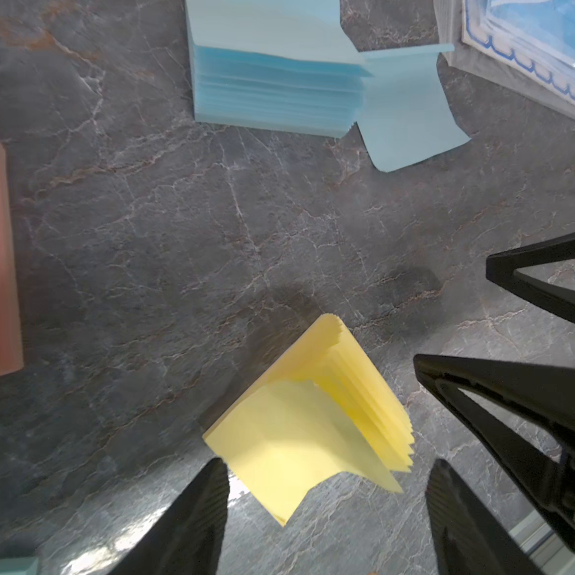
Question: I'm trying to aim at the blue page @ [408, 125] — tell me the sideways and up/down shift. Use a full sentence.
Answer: The alignment correction needed for the blue page @ [408, 125] in the gripper frame is 2 inches right and 3 inches up.

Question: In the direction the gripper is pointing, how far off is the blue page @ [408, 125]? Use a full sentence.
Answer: The forward distance from the fingertips along the gripper's pointing direction to the blue page @ [408, 125] is 6 inches.

